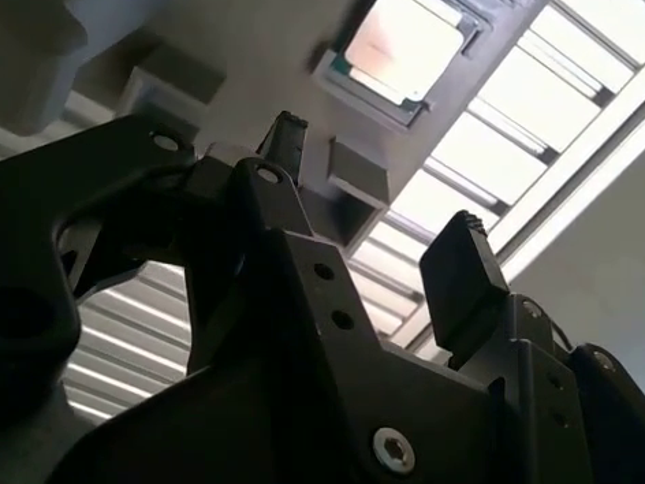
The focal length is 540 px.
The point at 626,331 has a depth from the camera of 1.491 m.
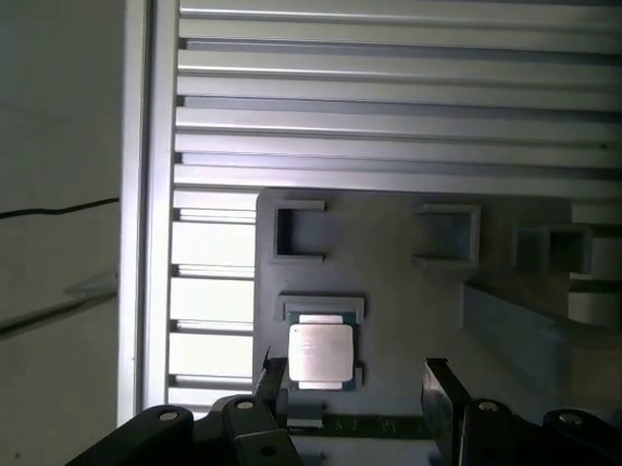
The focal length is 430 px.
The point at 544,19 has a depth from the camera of 0.292 m.
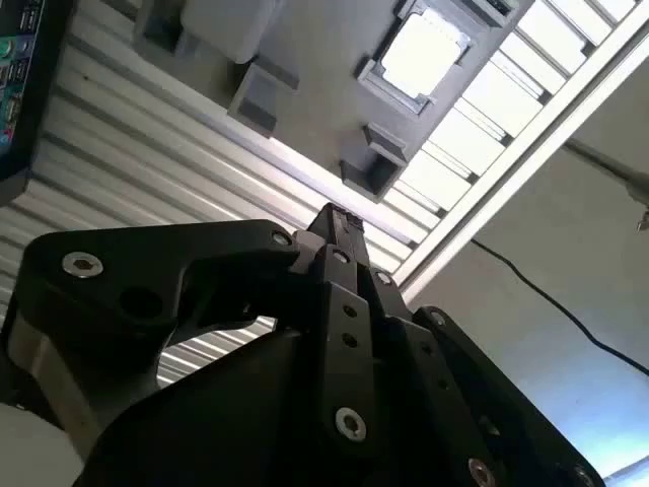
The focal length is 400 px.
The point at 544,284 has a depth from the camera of 1.472 m.
